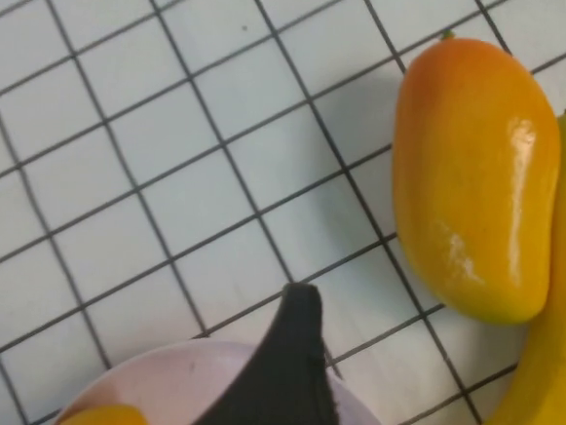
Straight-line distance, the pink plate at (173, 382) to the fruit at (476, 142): 17.5 centimetres.
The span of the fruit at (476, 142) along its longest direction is 11.0 centimetres.
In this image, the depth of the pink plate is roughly 28.1 centimetres.
